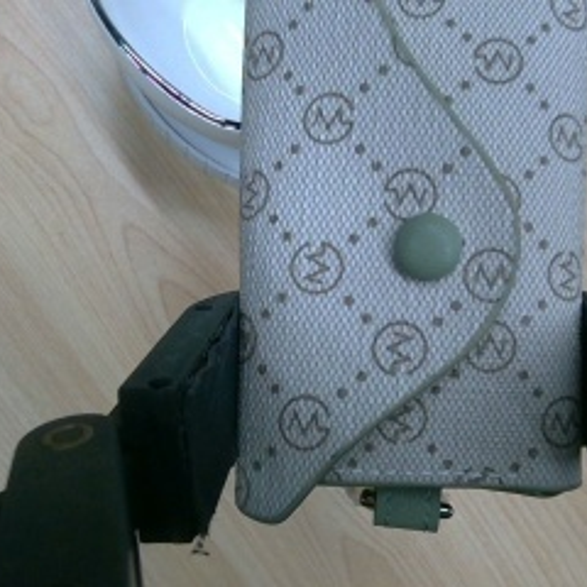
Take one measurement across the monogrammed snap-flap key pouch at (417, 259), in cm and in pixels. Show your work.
True size ≈ 5.5 cm
Opposite edges: (242, 258), (580, 261)
Size in pixels = √((580 - 242)² + (261 - 258)²) = 338 px
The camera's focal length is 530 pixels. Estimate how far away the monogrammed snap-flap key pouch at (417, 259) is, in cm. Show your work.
Depth = focal length × true size / size in pixels = 530 × 5.5 / 338 = 8.6 cm
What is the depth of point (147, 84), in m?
0.177
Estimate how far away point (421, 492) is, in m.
0.086
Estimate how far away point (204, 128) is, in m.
0.189
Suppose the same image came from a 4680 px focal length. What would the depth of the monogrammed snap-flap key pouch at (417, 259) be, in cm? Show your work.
Depth = focal length × true size / size in pixels = 4680 × 5.5 / 338 = 76.2 cm
